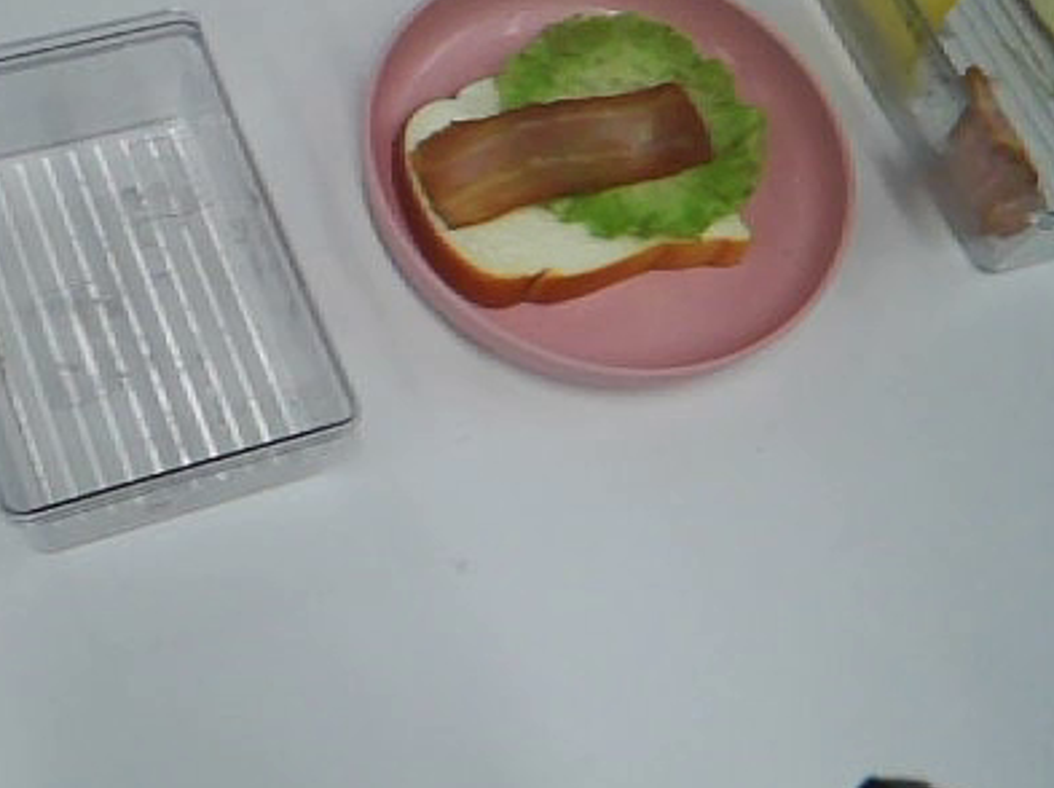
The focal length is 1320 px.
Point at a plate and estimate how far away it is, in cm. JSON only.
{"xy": [655, 322], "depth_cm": 55.5}
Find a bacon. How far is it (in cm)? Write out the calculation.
Location: (489, 167)
Edges: (421, 183), (699, 114)
Size in the image = √((699 - 421)² + (183 - 114)²) = 286 px
Physical size ≈ 12.5 cm
Distance = focal length · physical size / size in the image = 1320 · 12.5 / 286 = 57.7 cm
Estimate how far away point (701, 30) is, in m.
0.590
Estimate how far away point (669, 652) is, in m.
0.508
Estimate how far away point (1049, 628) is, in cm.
53.1
